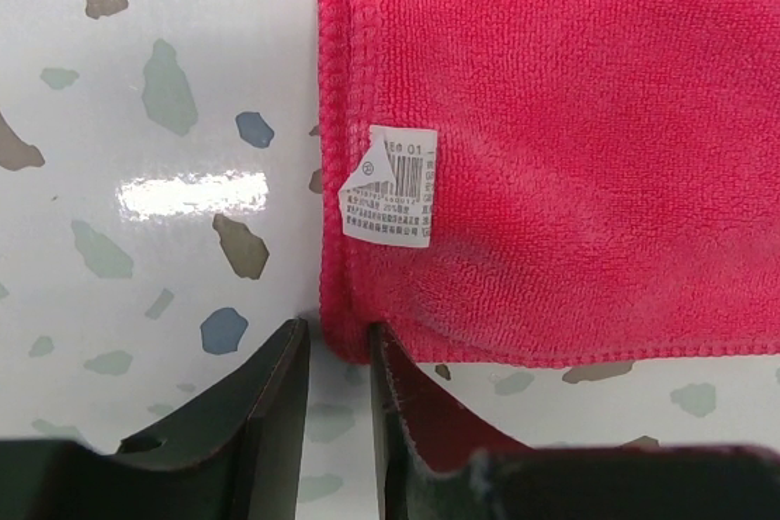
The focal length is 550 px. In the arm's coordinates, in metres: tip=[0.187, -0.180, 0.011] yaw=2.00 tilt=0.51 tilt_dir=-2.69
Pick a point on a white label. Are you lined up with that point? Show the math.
White label: at (394, 183)
Where the gripper would land: (337, 333)
Offset right in the picture ≈ 0.014 m
Offset up in the picture ≈ 0.043 m
Picture right, in the arm's axes = (cos(yaw), sin(yaw)) = (cos(2.00), sin(2.00)) = (-0.416, 0.909)
Picture up, in the arm's axes = (-sin(yaw), cos(yaw)) = (-0.909, -0.416)
Move = offset right × picture right + offset up × picture up = 0.014 × (-0.416, 0.909) + 0.043 × (-0.909, -0.416) = (-0.045, -0.005) m
Goal = tip + move = (0.187, -0.180) + (-0.045, -0.005) = (0.142, -0.185) m
Distance to move = √((-0.045)² + (-0.005)²) = 0.045 m
Lined up (within 0.02 m)? 0.045 ≥ 0.02, so no
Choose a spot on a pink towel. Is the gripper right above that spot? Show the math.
Pink towel: at (583, 113)
Where the gripper would land: (337, 333)
Offset right in the picture ≈ 0.058 m
Offset up in the picture ≈ 0.060 m
Picture right, in the arm's axes = (cos(yaw), sin(yaw)) = (cos(2.00), sin(2.00)) = (-0.416, 0.909)
Picture up, in the arm's axes = (-sin(yaw), cos(yaw)) = (-0.909, -0.416)
Move = offset right × picture right + offset up × picture up = 0.058 × (-0.416, 0.909) + 0.060 × (-0.909, -0.416) = (-0.079, 0.028) m
Goal = tip + move = (0.187, -0.180) + (-0.079, 0.028) = (0.108, -0.152) m
Distance to move = √((-0.079)² + 0.028²) = 0.084 m
Lined up (within 0.02 m)? 0.084 ≥ 0.02, so no
